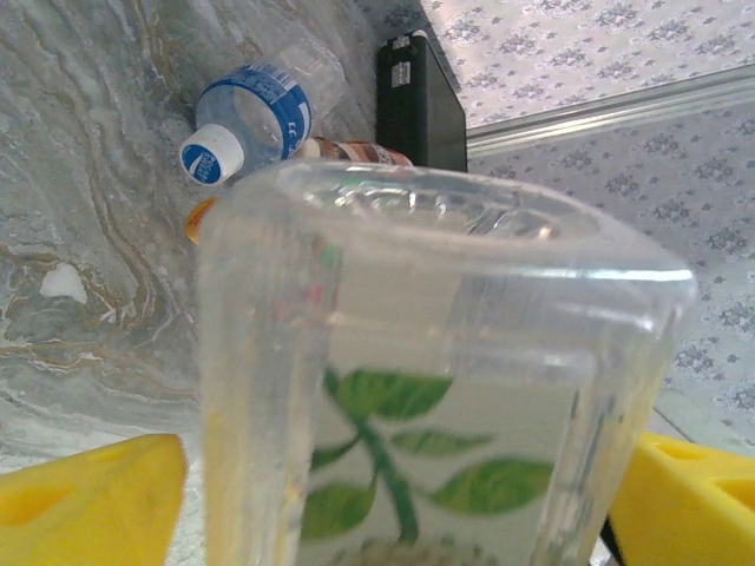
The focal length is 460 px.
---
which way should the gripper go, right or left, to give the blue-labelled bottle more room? right
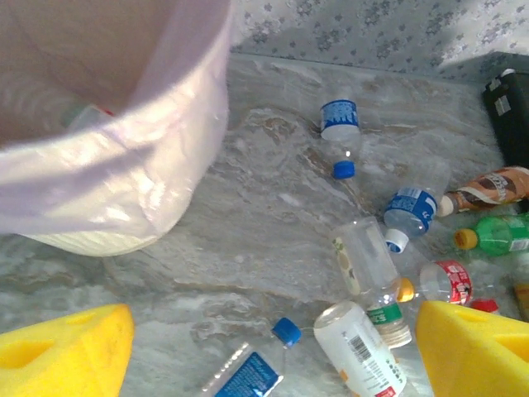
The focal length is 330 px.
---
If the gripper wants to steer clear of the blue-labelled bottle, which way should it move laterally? left
